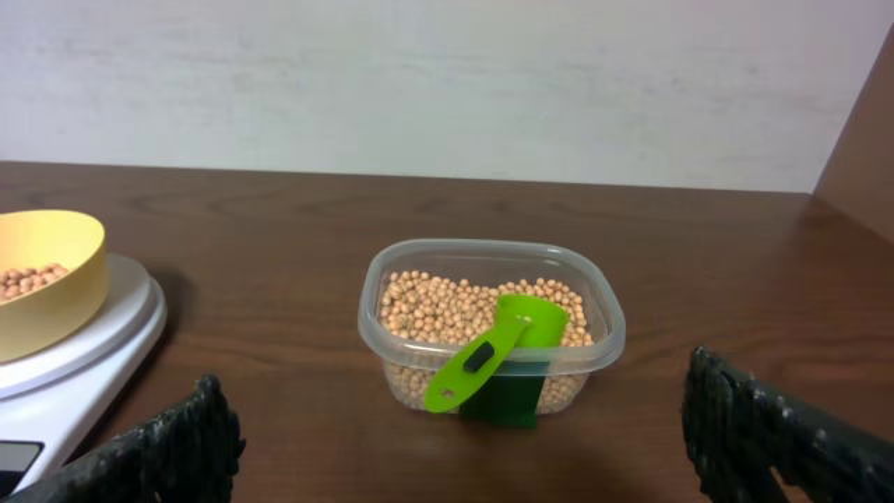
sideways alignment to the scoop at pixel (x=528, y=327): Right by 2.0 inches
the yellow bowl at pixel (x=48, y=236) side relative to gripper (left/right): Left
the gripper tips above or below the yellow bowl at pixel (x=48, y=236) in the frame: Below
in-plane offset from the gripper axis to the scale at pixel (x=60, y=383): Left by 9.1 inches, down by 4.5 inches
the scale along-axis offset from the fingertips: 5.4 inches
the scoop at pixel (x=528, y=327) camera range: 10.8 inches
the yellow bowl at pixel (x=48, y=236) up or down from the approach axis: Down
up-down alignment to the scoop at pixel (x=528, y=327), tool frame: Down by 3.4 inches
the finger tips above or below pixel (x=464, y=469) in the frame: Above
